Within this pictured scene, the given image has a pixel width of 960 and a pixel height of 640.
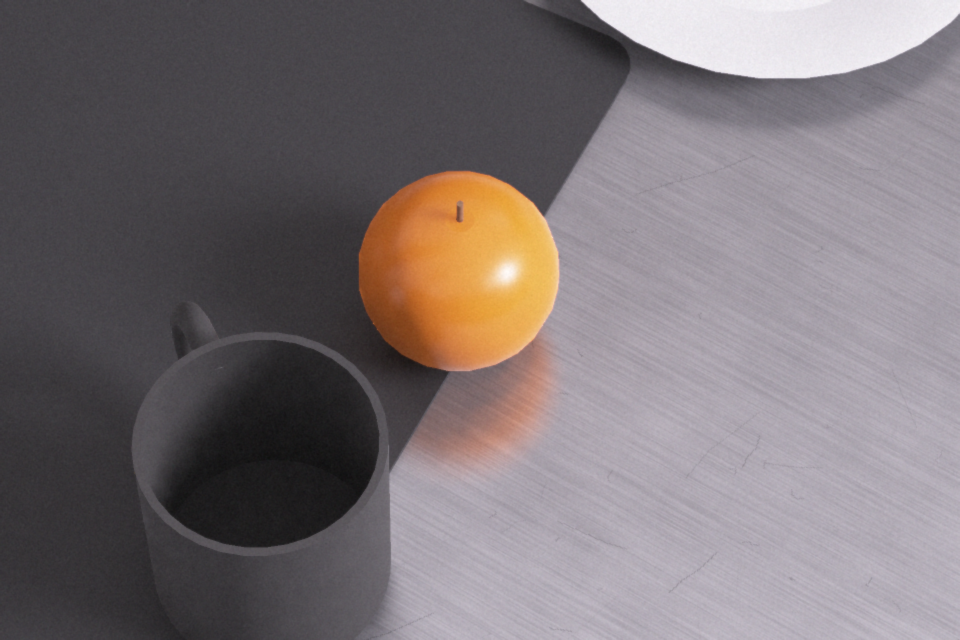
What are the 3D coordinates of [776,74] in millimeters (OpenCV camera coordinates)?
(115, -95, 1060)

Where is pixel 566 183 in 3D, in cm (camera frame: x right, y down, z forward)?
(3.3, -5.3, 105.2)

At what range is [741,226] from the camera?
1.043 m

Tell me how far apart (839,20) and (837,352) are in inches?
5.81

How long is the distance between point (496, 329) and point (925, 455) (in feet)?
0.544

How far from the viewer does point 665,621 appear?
955mm

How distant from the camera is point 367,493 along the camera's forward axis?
878 mm

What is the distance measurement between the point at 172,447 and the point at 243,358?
4.3 cm

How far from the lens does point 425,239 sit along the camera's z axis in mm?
957

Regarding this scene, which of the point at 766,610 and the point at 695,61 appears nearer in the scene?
the point at 766,610

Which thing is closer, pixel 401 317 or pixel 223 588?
pixel 223 588

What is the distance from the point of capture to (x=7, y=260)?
40.41 inches

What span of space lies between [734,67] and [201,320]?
257mm

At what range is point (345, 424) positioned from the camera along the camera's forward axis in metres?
0.936

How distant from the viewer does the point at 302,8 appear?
3.583 ft

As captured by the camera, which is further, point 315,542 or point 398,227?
point 398,227

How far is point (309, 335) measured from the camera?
3.318 feet
